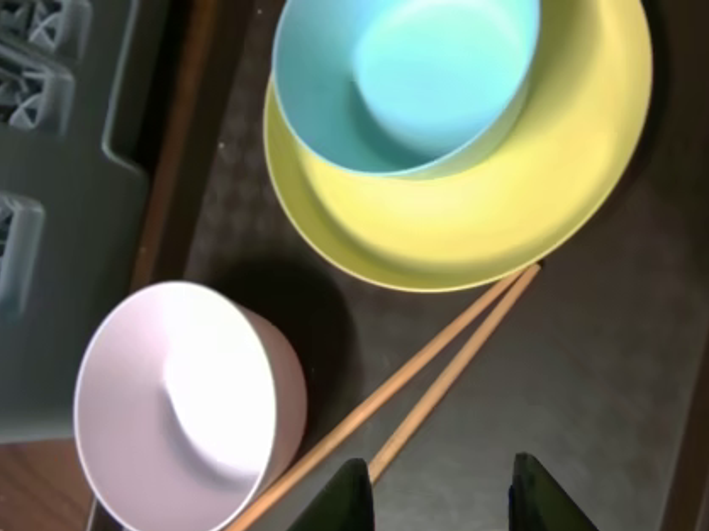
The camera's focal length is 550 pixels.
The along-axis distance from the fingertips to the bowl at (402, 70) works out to 22.9 cm.
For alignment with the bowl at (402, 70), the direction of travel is left.
